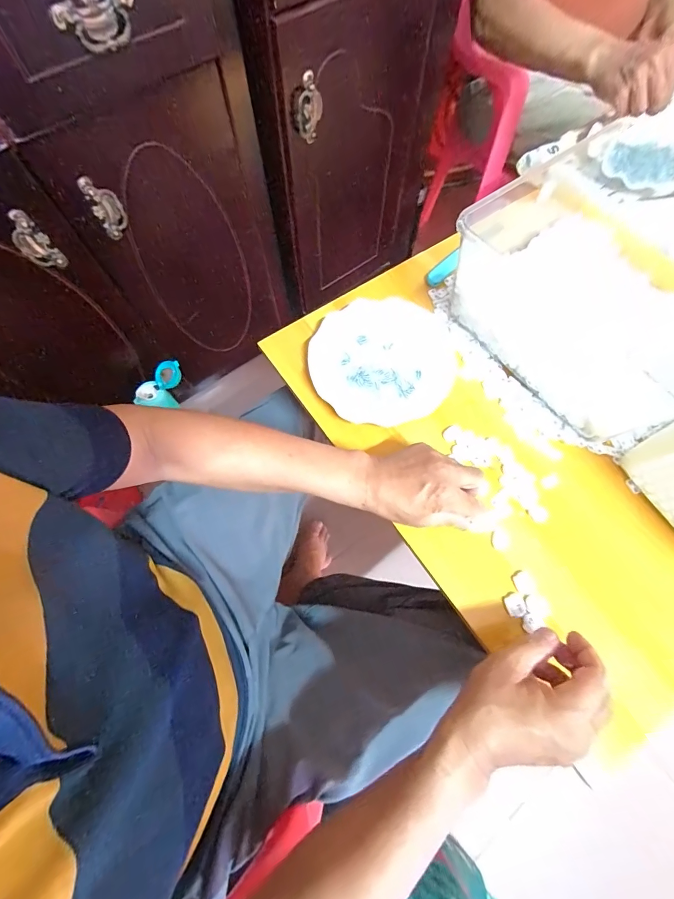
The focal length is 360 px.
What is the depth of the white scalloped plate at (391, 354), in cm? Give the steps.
Endpoints: (307, 362), (457, 362)
Real size ≈ 19.7 cm
Apparent size = 457 − 307 = 150 px
Distance = focal length × real size ÷ apparent size = 360 × 19.7 ÷ 150 = 47.3 cm
